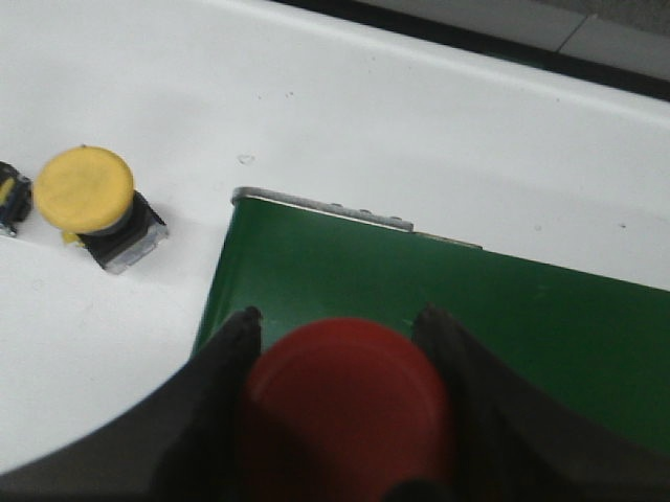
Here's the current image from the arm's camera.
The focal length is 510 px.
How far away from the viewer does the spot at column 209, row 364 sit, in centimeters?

Approximately 9.5 cm.

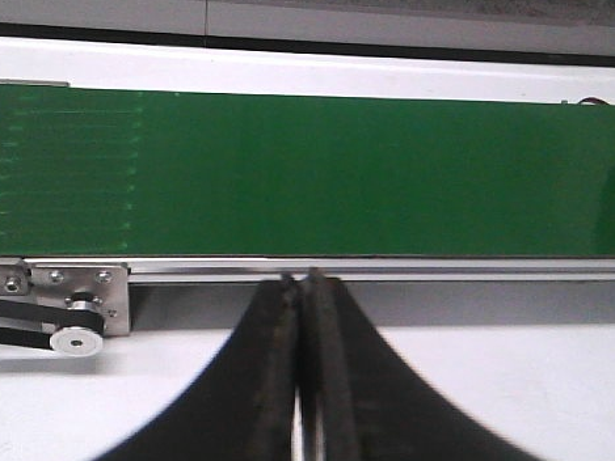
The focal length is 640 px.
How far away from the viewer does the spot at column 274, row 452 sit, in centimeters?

Approximately 6.6 cm.

